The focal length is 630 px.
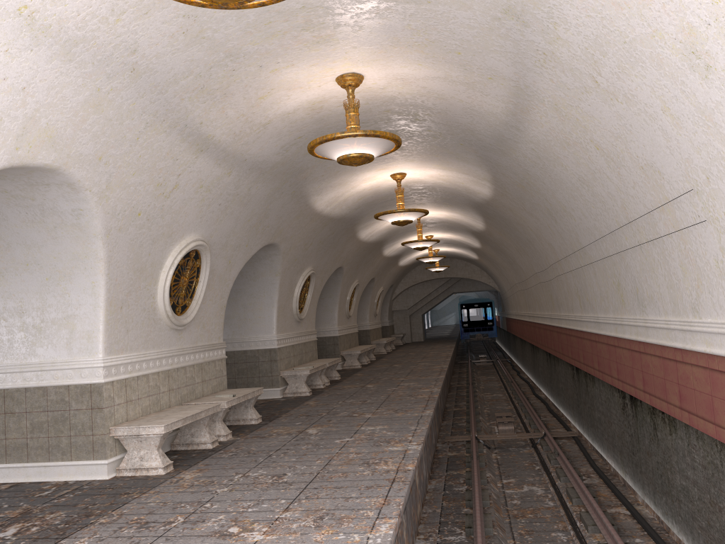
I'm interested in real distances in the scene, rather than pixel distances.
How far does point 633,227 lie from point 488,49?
2.28 metres

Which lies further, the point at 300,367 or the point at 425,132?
the point at 300,367

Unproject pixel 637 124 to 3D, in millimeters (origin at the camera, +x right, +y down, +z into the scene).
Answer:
(2068, -1110, 4722)

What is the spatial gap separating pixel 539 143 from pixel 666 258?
6.96 feet

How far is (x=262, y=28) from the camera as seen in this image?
535 centimetres

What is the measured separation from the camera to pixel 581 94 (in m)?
5.14

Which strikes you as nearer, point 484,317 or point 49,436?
point 49,436

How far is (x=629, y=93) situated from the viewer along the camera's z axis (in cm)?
448

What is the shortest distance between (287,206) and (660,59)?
717cm

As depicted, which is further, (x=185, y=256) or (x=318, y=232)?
(x=318, y=232)

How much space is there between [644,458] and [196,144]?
6.32m

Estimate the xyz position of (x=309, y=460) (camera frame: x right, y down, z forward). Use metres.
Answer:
(-0.55, 1.97, 6.58)

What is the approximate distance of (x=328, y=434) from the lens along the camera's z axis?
7.98 m

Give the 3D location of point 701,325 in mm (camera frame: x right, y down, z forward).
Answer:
(2676, 422, 4960)

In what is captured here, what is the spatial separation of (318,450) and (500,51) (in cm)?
454

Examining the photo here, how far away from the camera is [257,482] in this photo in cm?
579

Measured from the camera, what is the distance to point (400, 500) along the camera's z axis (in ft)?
16.1

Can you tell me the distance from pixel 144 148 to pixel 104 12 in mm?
1814

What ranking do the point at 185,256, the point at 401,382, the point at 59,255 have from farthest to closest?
the point at 401,382 → the point at 185,256 → the point at 59,255

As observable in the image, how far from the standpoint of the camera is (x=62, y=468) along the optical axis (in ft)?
21.2

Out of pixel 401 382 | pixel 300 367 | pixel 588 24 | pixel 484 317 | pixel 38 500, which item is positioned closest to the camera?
pixel 588 24

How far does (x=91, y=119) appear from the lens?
5.15m

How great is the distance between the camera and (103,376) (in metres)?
6.46
